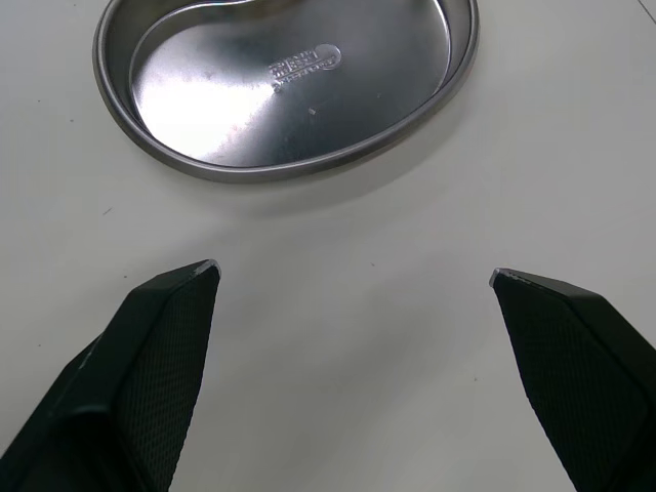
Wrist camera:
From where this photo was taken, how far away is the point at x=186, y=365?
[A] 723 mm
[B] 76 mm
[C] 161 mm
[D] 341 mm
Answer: B
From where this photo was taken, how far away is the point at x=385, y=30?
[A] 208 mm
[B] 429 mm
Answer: A
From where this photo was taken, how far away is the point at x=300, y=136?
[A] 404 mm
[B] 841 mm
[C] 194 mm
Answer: C
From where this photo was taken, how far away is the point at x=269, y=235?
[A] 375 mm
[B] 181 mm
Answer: B
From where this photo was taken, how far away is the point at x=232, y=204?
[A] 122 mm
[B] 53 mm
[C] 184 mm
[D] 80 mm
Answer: C
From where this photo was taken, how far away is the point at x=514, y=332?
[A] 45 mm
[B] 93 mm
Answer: B
